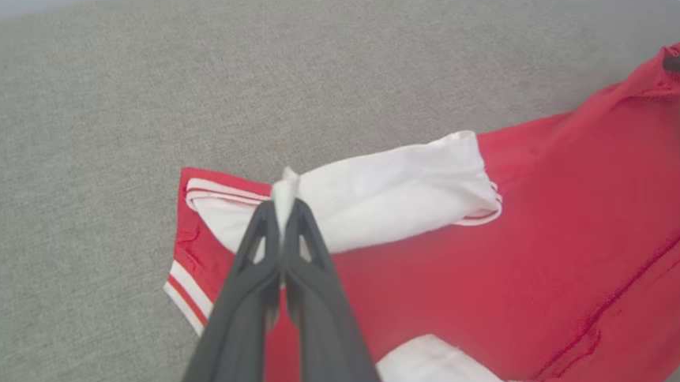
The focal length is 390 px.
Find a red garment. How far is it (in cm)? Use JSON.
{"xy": [578, 292], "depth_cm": 24.2}
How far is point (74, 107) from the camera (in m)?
0.28
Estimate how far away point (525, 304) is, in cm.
23.5
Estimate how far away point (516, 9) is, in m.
0.40
